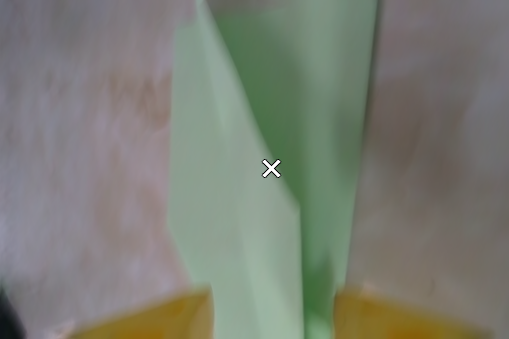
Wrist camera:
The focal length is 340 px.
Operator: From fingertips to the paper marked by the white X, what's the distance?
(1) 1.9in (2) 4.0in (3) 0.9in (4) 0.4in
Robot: 1
